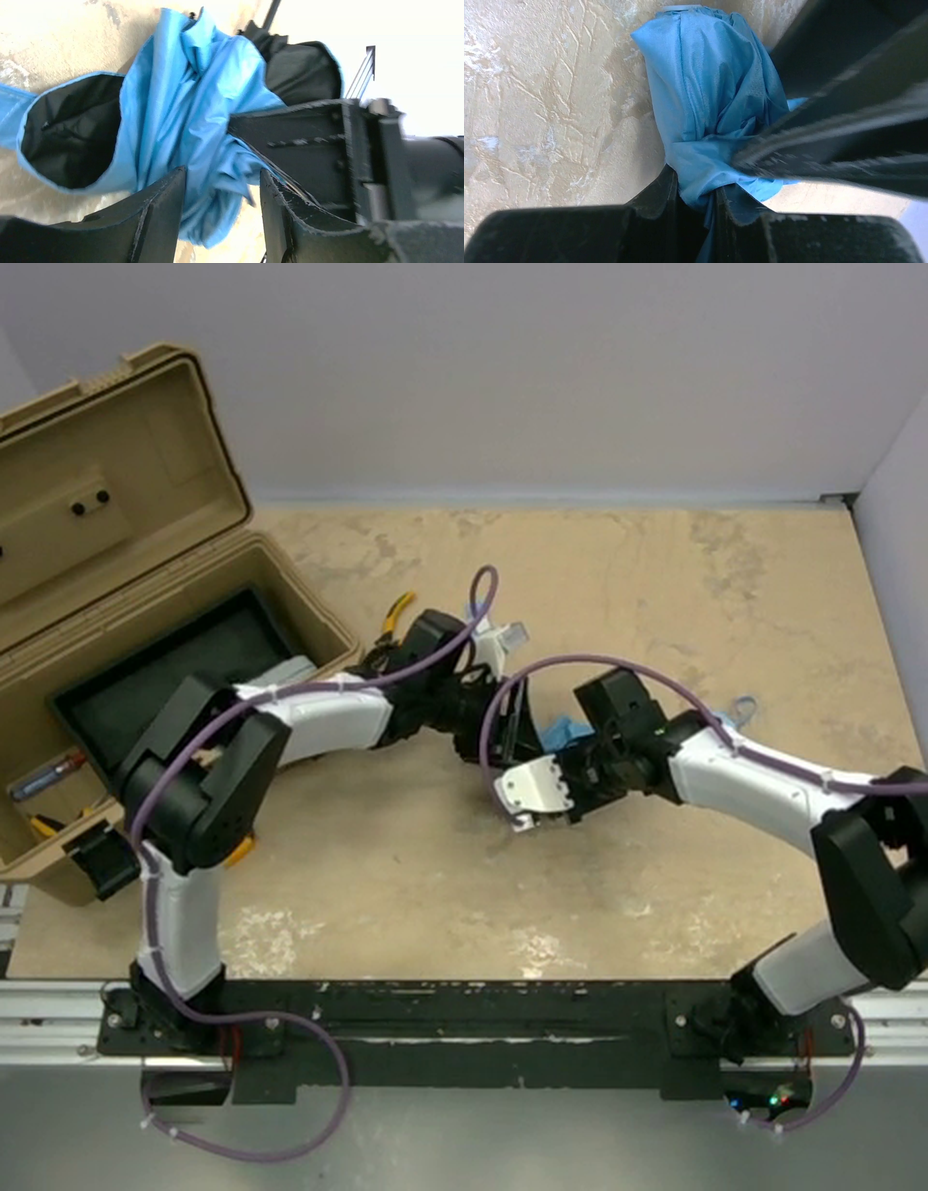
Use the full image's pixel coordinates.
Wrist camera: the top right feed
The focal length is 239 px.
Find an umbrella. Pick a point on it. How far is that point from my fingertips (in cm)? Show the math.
Where the fingertips would meet: at (697, 176), depth ≈ 14.8 cm
Umbrella: at (709, 94), depth ≈ 10.7 cm
Forward = object depth - fingertip depth = 10.7 - 14.8 = -4.1 cm
Right of the fingertips ≈ 0.6 cm
Down from the fingertips ≈ -4.4 cm
Total distance = √(forward² + right² + down²) = √((-4.1)² + 0.6² + (-4.4)²) = 6.0 cm
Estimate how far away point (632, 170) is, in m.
0.163
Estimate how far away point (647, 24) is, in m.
0.104
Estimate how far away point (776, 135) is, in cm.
7.7
